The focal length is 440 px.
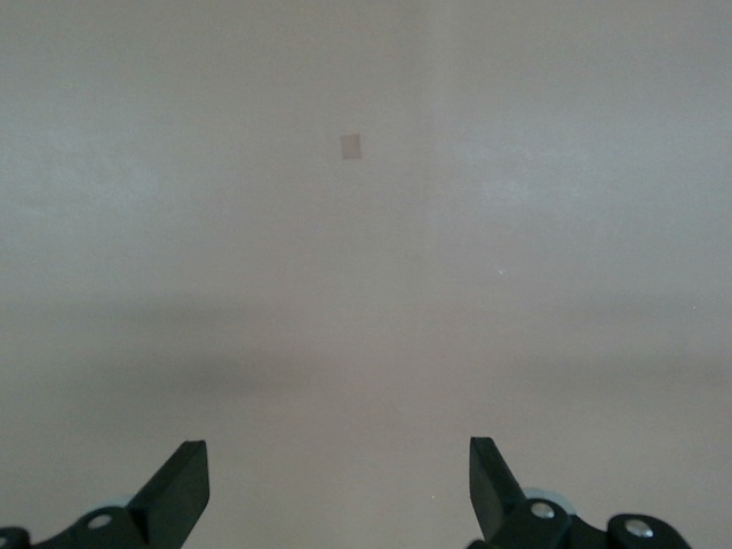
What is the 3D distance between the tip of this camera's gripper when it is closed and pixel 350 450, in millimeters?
460

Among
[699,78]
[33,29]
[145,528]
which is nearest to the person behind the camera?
[145,528]

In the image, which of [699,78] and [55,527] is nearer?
[699,78]

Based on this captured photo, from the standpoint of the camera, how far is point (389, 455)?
596 millimetres

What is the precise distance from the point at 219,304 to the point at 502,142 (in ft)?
1.35

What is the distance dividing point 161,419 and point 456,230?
1.495 ft

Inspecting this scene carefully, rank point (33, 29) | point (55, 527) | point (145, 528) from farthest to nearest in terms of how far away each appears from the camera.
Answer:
point (55, 527) → point (33, 29) → point (145, 528)

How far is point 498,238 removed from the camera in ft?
1.86

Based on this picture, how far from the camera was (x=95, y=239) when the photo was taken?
1.798 feet

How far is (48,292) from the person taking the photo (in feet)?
1.81

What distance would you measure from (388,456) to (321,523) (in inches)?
5.18

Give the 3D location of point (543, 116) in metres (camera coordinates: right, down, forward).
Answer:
(0.218, -0.204, 0.551)

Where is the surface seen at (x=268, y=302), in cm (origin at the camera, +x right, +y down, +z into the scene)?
(-12.9, 2.9, 56.5)

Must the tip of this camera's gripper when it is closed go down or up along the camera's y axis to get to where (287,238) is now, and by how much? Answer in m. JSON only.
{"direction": "up", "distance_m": 0.114}

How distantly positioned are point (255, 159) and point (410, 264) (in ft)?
0.76

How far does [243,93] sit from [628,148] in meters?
0.49

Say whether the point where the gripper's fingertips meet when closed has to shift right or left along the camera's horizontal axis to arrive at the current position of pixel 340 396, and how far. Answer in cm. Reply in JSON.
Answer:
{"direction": "left", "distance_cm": 2.8}

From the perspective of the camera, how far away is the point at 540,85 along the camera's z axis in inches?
21.51

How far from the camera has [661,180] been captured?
0.57m

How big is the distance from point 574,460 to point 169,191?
2.105 feet

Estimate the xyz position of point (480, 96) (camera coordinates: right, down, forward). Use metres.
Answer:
(0.138, -0.226, 0.545)

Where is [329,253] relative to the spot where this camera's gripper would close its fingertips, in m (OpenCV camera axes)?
(-0.040, -0.095, 0.396)

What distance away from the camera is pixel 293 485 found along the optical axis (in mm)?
596

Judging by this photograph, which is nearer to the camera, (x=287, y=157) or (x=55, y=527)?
(x=287, y=157)

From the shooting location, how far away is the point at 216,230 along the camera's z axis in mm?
552

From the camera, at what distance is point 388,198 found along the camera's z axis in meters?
0.56

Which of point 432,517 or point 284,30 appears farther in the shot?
point 432,517
